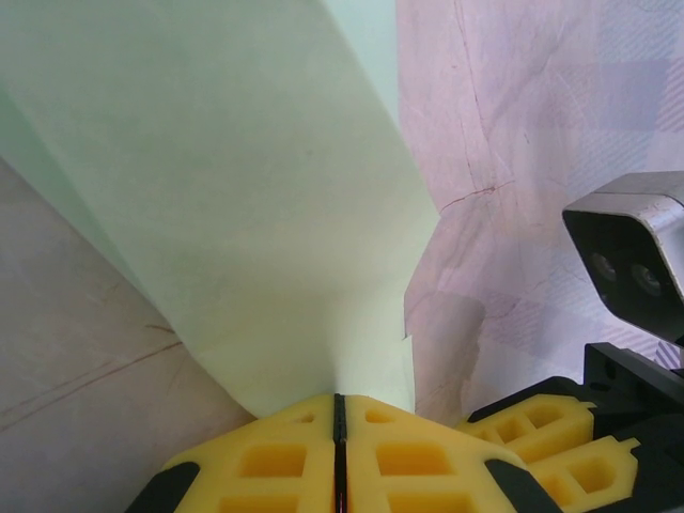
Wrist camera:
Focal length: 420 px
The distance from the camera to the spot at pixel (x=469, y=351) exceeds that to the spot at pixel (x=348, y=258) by 5 cm.
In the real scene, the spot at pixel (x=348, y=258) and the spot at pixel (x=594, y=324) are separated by 23 cm, point to point.
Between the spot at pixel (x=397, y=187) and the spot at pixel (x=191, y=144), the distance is 5 cm.
